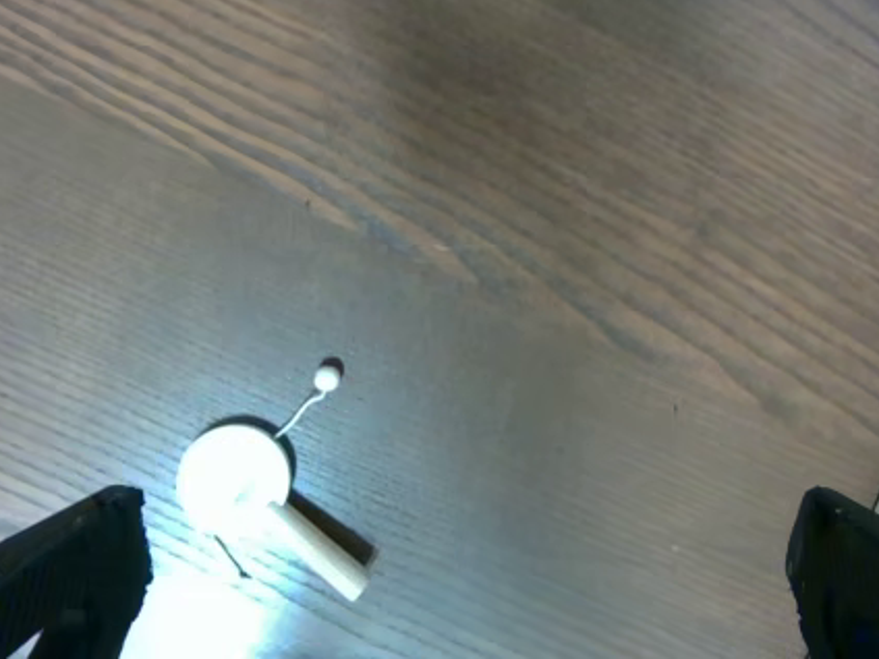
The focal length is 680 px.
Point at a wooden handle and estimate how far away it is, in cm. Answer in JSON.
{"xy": [336, 566], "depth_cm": 30.7}
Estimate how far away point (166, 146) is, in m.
0.312
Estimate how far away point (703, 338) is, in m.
0.343
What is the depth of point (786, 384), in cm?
34.8
